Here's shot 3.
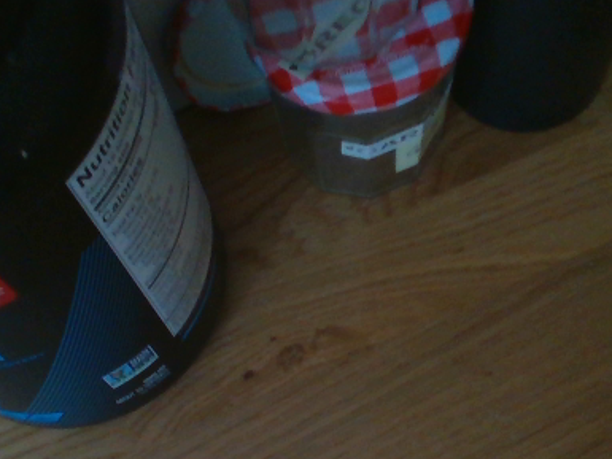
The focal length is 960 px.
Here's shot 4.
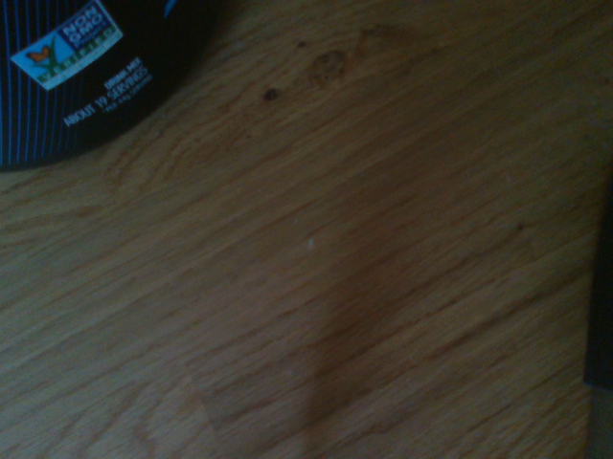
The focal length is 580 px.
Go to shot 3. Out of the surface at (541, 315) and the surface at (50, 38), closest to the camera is the surface at (50, 38).
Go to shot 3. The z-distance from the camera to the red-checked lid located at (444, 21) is 33.9 cm.
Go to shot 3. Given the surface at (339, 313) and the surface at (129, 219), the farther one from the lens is the surface at (339, 313).
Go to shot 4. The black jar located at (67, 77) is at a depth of 12.6 cm.
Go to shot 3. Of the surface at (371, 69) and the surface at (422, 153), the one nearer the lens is the surface at (371, 69).
